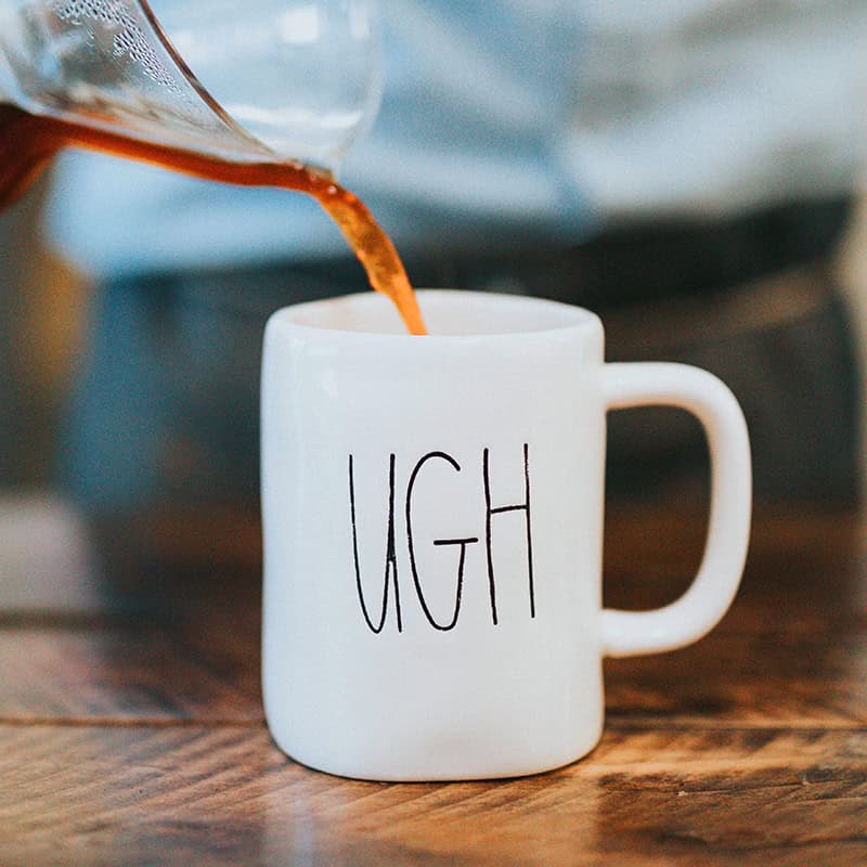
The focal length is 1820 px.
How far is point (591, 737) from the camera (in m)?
0.469
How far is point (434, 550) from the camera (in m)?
0.444
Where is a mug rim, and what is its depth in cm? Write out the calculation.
Pixel: (428, 305)
Edge pixels: (272, 314), (597, 318)
Size in the image = √((597 − 272)² + (318 − 314)²) = 325 px
Real size ≈ 8.8 cm
Distance = focal length × real size ÷ size in the image = 1820 × 8.8 ÷ 325 = 49.3 cm
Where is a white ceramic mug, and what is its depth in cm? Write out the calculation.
Pixel: (462, 533)
Edge pixels: (401, 776), (514, 299)
Size in the image = √((514 − 401)² + (776 − 299)²) = 490 px
Real size ≈ 12.2 cm
Distance = focal length × real size ÷ size in the image = 1820 × 12.2 ÷ 490 = 45.3 cm
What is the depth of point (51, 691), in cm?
50.0
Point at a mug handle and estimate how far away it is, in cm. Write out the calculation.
Pixel: (722, 505)
Edge pixels: (683, 646), (691, 366)
Size in the image = √((691 − 683)² + (646 − 366)²) = 280 px
Real size ≈ 7.3 cm
Distance = focal length × real size ÷ size in the image = 1820 × 7.3 ÷ 280 = 47.5 cm
